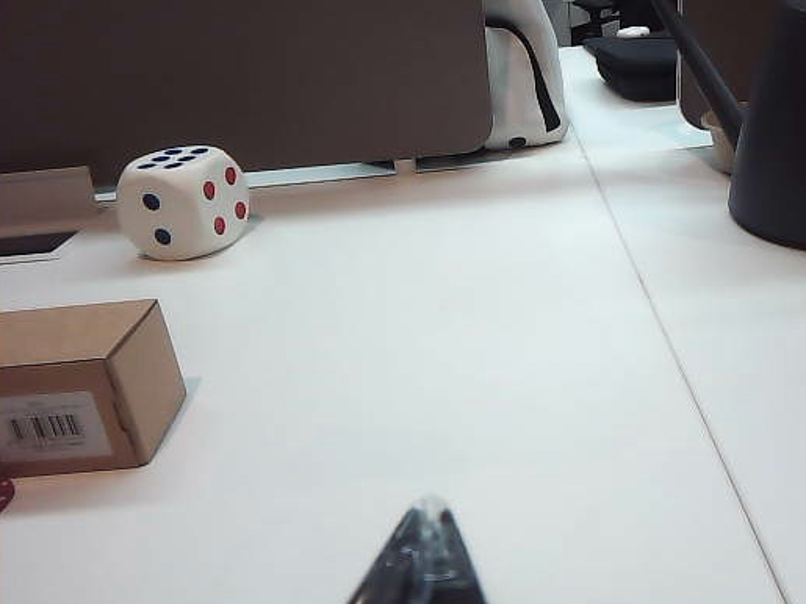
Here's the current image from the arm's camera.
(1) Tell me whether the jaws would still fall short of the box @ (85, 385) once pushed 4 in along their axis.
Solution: Yes
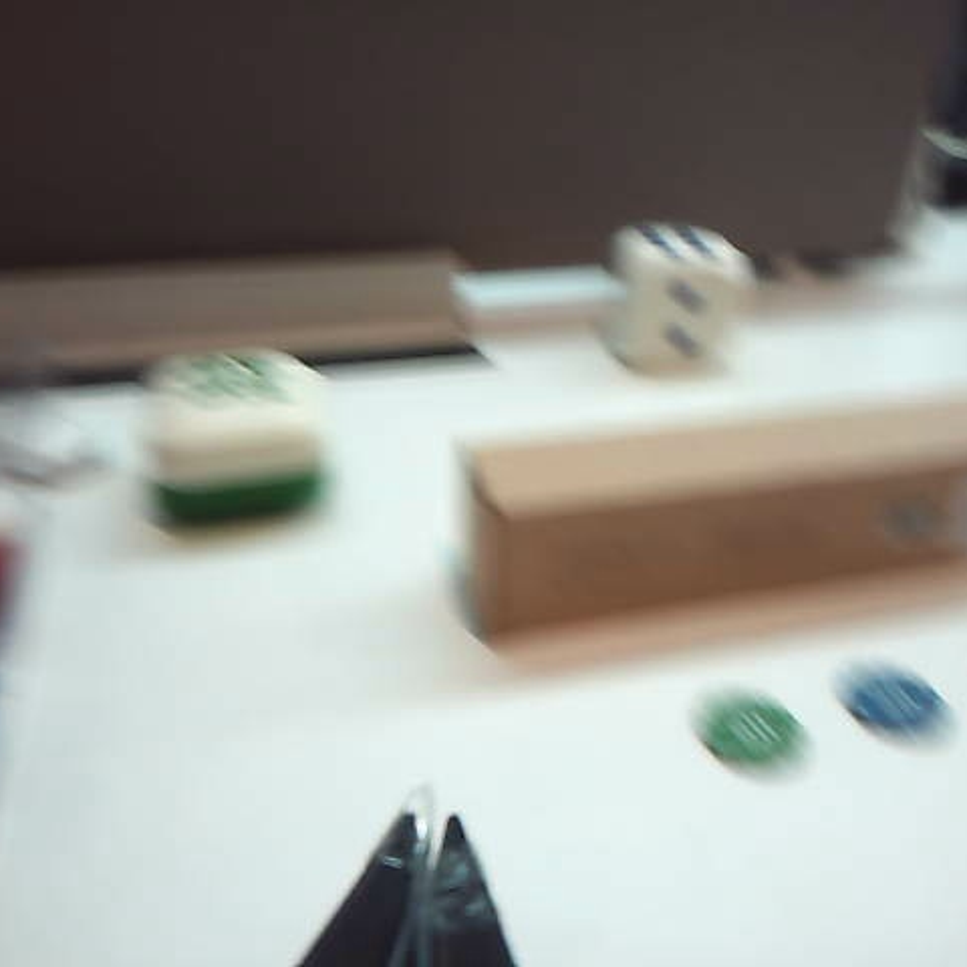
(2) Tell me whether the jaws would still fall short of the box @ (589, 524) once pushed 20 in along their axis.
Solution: No
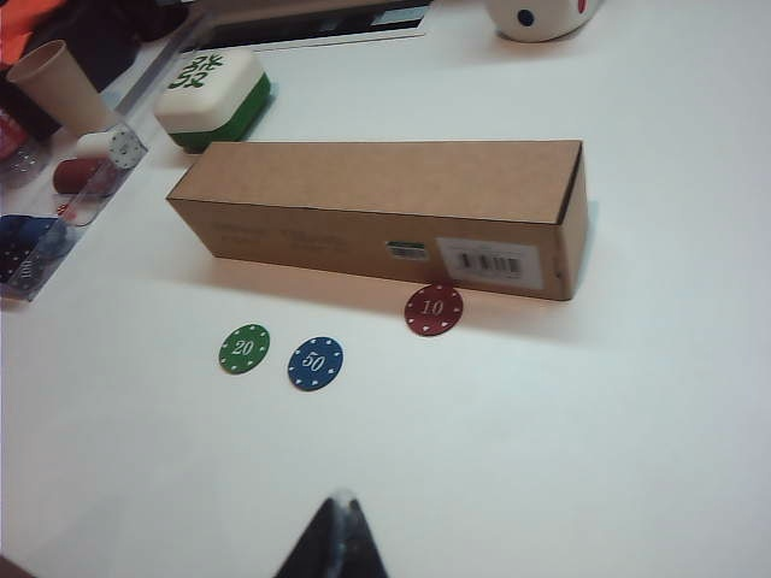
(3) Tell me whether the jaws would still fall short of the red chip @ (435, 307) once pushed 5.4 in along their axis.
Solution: Yes
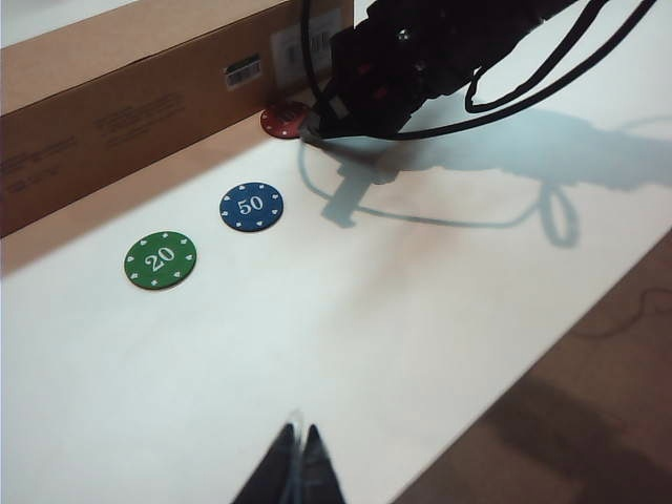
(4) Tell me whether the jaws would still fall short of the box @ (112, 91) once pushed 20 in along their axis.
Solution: No
